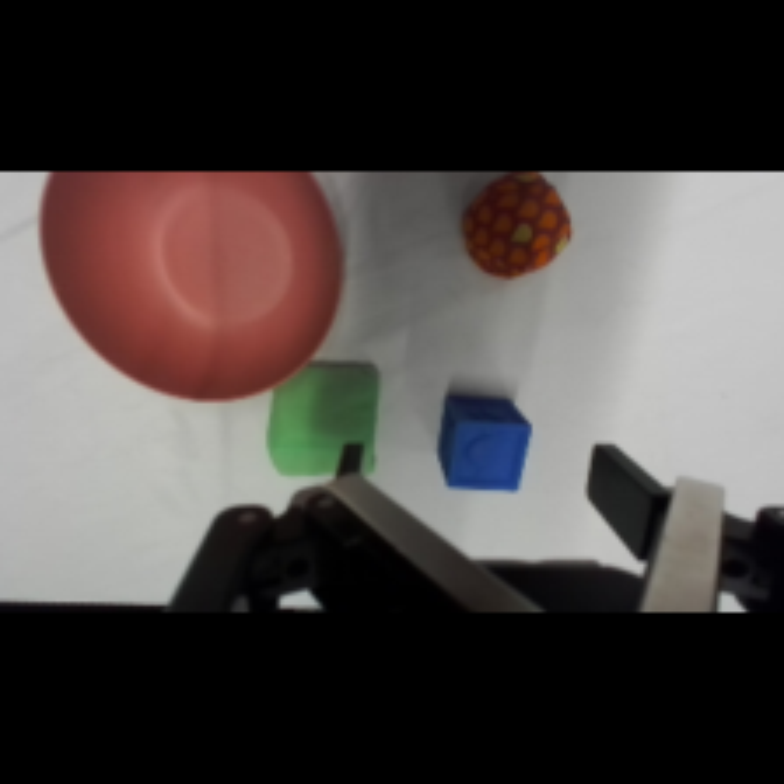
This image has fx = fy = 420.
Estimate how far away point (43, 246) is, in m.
0.243
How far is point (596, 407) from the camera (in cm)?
36.0
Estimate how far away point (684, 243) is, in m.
0.318
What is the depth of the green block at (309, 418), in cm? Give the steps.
Actual size ≈ 7.7 cm
Edge pixels: (271, 418), (376, 418)
Size in pixels = 376 - 271 = 105 px
Depth = focal length * actual size / size in pixels = 420 * 7.7 / 105 = 30.8 cm
